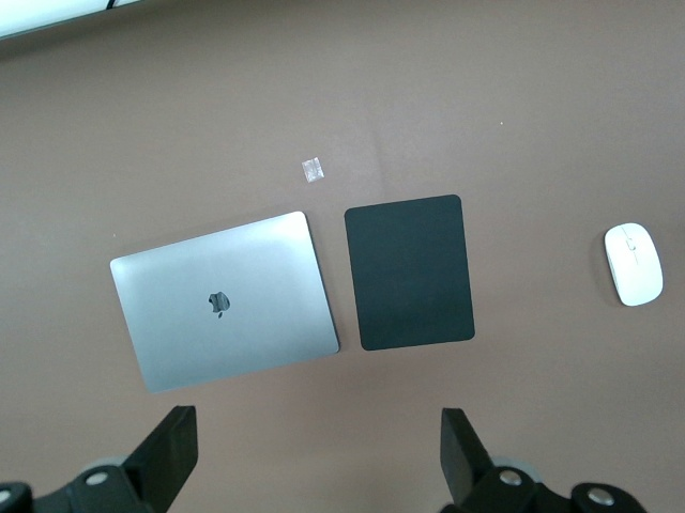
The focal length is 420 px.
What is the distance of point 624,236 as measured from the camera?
0.549 m

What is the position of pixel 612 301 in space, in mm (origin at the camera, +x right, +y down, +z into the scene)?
(371, 57, 572)

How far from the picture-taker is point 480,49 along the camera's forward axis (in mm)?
553

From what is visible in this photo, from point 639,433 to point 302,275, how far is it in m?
0.531

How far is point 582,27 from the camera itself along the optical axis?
0.540 m

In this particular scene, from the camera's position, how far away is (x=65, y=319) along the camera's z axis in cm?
63.4

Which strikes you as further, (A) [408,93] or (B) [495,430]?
(B) [495,430]

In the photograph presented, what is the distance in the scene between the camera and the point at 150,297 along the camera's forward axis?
0.608m

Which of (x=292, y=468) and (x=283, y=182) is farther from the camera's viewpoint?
(x=292, y=468)

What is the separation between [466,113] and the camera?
562mm

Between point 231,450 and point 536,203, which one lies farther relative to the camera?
point 231,450

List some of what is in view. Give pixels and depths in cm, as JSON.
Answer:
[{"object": "small scrap", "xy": [313, 169], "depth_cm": 58.5}]

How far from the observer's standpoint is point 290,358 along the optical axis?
604 mm

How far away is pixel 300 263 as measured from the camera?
23.09 inches

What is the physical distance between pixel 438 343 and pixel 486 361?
0.074m

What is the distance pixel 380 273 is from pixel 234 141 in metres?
0.279

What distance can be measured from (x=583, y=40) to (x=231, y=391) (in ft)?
2.279

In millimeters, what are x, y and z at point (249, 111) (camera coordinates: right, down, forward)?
(-135, -211, 583)
